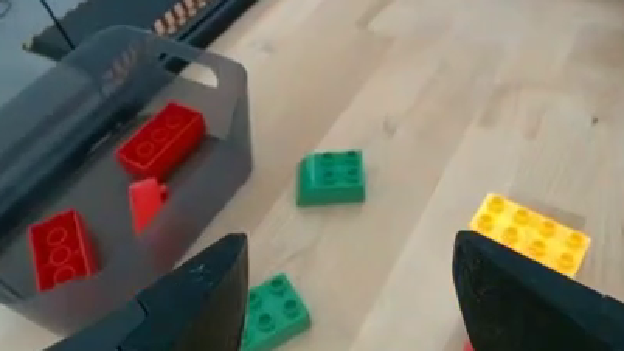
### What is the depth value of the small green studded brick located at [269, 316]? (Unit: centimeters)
28.0 cm.

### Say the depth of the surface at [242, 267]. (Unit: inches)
3.8 in.

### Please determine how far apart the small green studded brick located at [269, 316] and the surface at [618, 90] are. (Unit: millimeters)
322 mm.

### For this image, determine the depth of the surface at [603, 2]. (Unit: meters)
0.468 m.

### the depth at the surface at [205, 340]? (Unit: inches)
3.0 in.

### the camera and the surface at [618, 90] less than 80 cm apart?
Yes.

